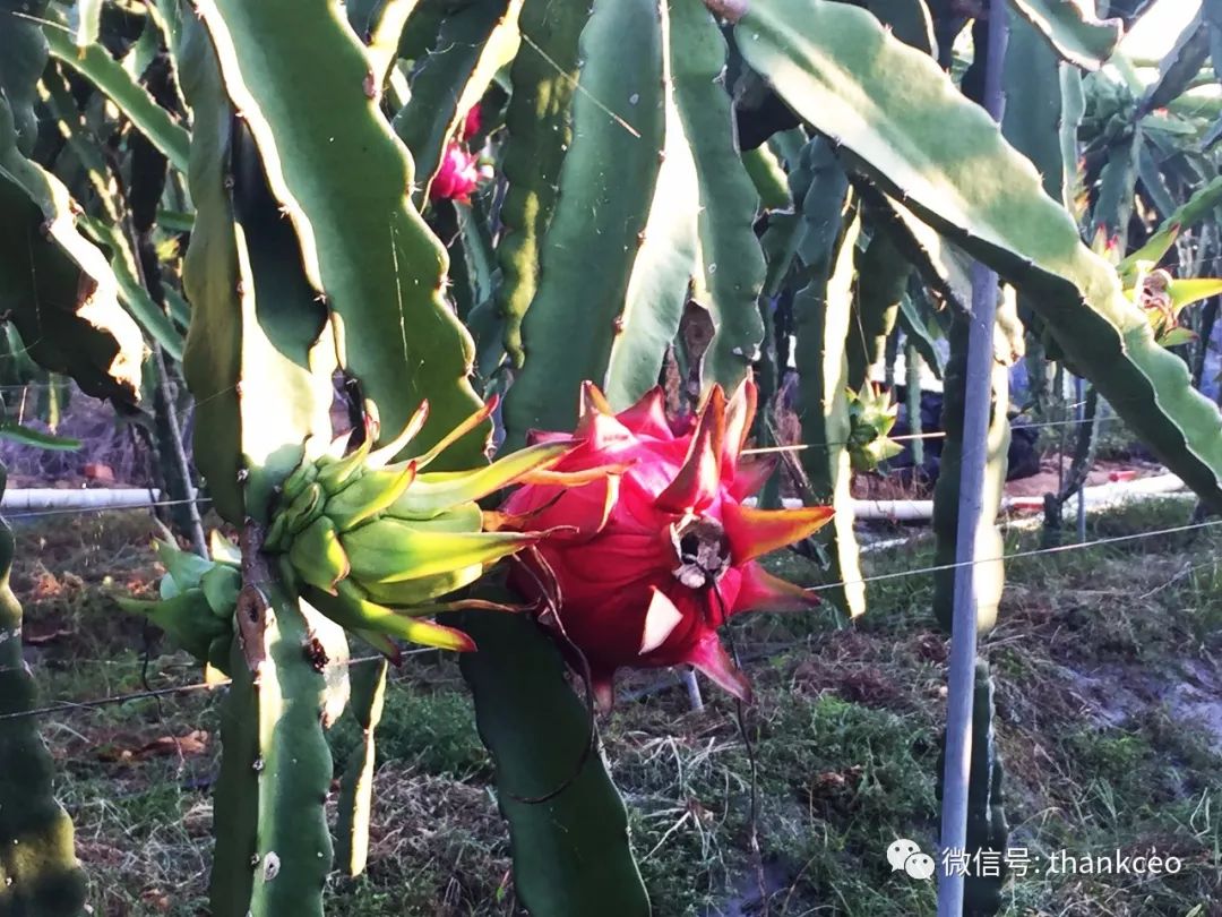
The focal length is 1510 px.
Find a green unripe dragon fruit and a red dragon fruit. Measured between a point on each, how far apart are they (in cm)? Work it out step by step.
Green unripe dragon fruit: pixel (398, 533), depth ~ 55.9 cm
Red dragon fruit: pixel (655, 537), depth ~ 56.8 cm
Gap across the image ~ 9.6 cm
Depth gap = 56.8 - 55.9 = 0.9 cm
Straight-line distance = sqrt(gap across the image**2 + depth gap**2) = sqrt(9.6**2 + 0.9**2) = 9.6 cm
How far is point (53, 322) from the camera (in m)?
0.664
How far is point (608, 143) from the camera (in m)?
0.655
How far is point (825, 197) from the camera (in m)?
0.838
